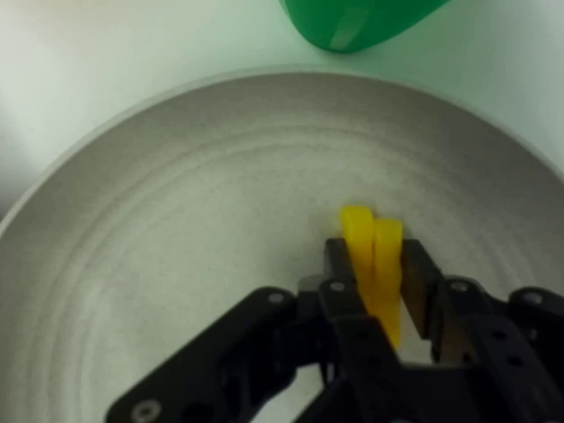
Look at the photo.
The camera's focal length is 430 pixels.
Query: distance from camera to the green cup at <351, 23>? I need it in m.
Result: approx. 0.129 meters
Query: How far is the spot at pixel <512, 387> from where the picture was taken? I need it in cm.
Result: approx. 7.9 centimeters
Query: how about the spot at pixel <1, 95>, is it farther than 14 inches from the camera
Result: no
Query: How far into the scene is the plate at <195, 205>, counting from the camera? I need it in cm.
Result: approx. 16.7 centimeters
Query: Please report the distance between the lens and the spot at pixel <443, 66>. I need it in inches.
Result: approx. 6.9 inches
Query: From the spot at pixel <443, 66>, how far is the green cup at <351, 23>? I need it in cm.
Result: approx. 6.5 centimeters
